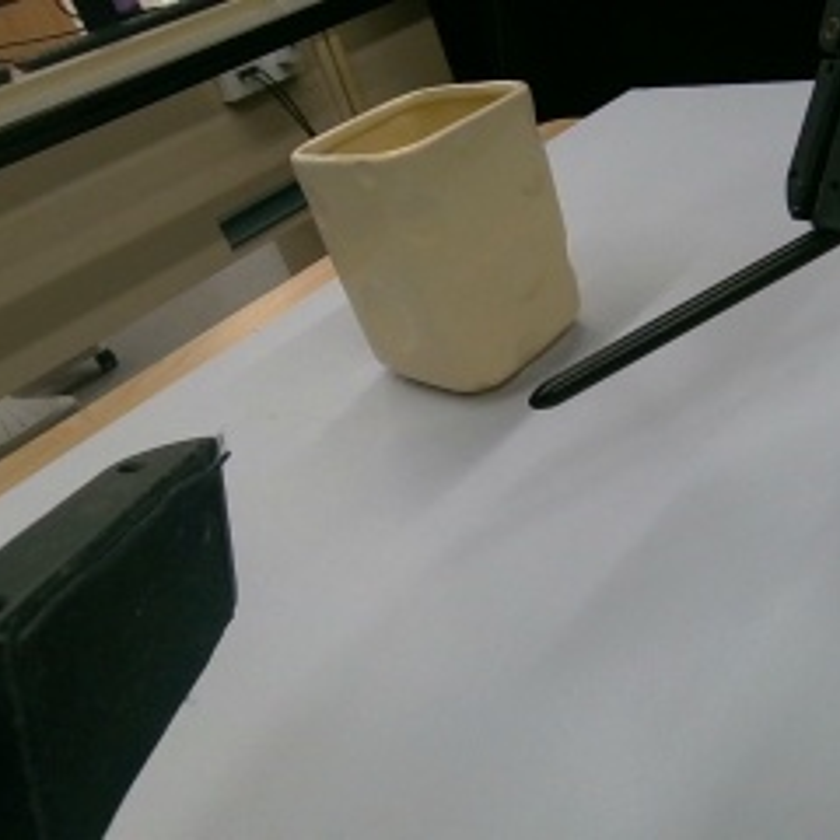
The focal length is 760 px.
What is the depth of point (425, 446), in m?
0.31
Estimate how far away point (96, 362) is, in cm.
208.2
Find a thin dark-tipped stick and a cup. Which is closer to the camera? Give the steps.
Thin dark-tipped stick: at (817, 243), depth ≈ 20.2 cm
Cup: at (425, 180), depth ≈ 27.0 cm
Compare the depths: 20.2 < 27.0
Closer: thin dark-tipped stick
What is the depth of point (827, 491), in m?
0.23
